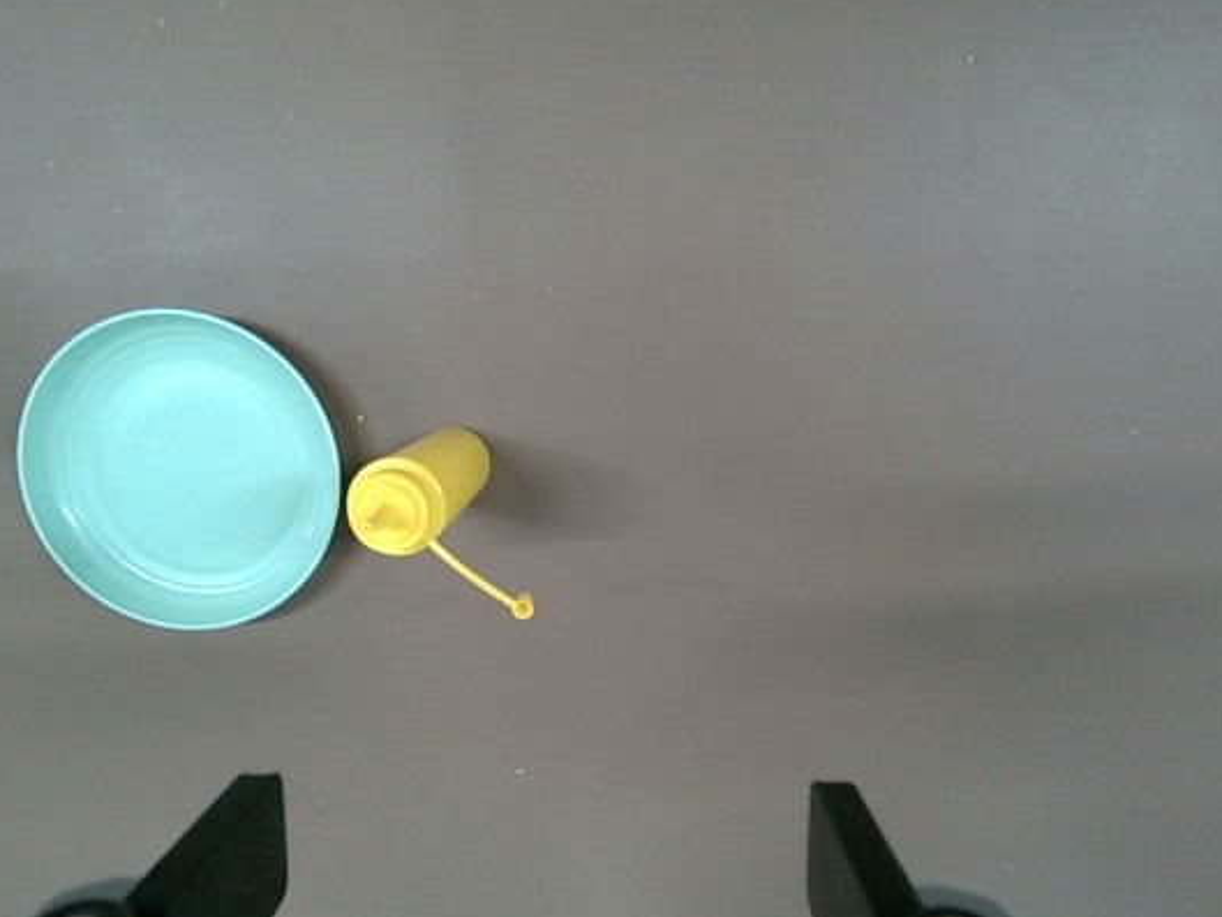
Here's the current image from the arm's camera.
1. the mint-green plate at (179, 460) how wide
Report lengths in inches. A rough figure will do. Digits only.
8
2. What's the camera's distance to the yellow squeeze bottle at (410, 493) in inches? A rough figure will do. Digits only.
16
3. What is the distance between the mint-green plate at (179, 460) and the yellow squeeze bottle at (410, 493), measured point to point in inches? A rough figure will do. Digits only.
9
